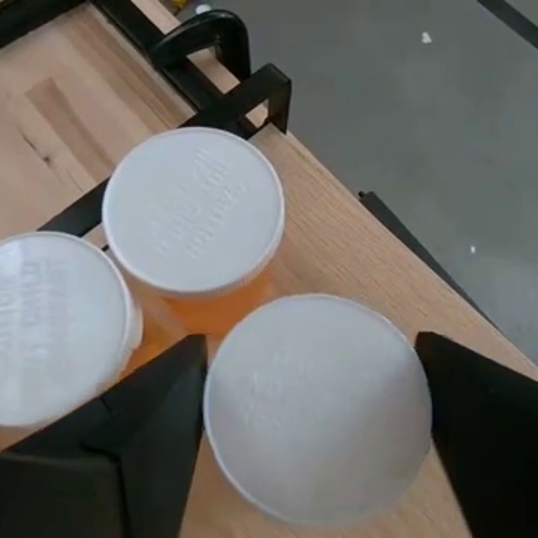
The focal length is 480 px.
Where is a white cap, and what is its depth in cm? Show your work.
Position in the image: (317, 408)
Edges: (203, 410), (429, 410)
Size in the image = 429 - 203 = 226 px
True size: about 4.4 cm
Depth = focal length * true size / size in the image = 480 * 4.4 / 226 = 9.3 cm
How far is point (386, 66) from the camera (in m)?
1.45
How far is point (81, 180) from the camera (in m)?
0.35
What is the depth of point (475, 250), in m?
1.28
